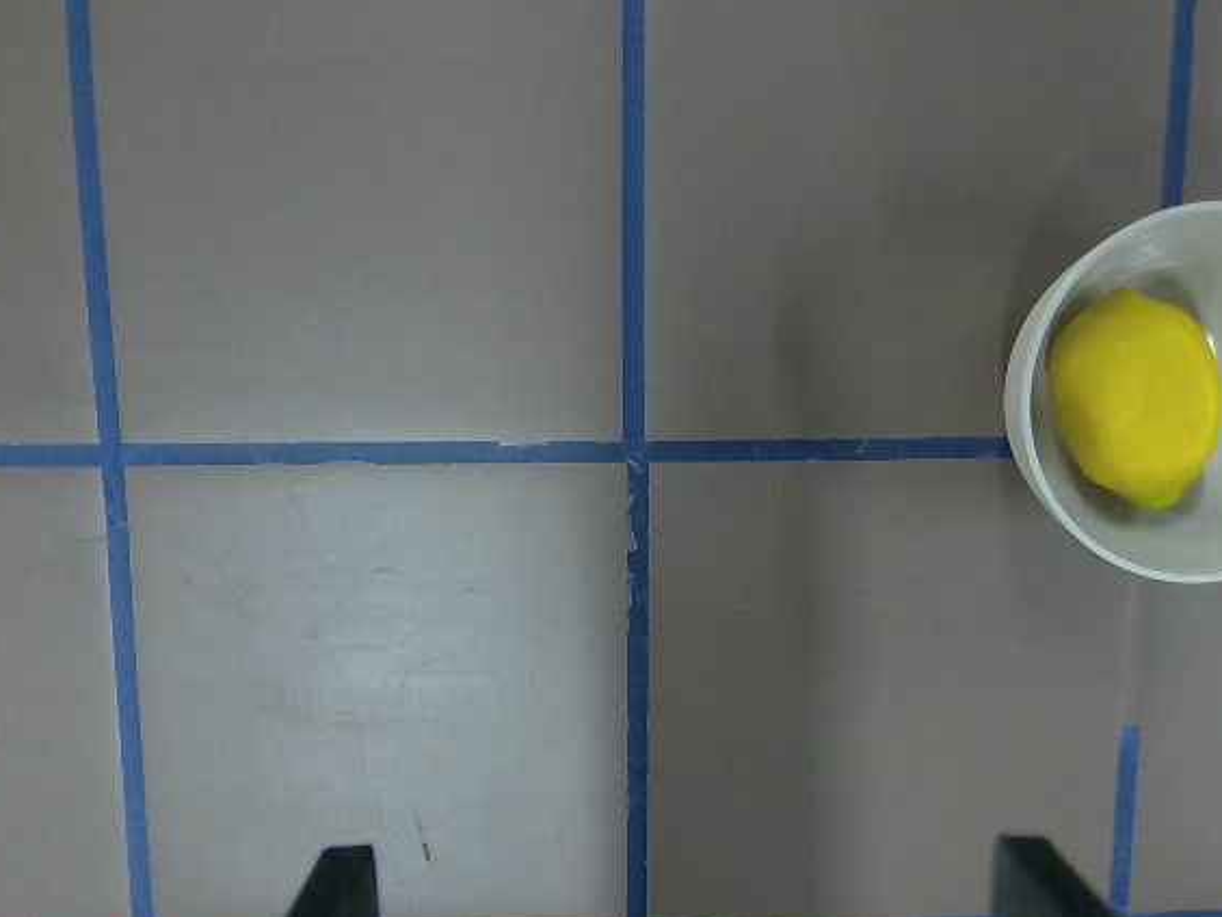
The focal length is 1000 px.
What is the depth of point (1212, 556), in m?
0.422
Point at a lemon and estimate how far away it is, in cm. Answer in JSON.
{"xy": [1136, 401], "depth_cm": 40.9}
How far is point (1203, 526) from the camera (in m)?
0.439
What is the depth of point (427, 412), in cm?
45.6
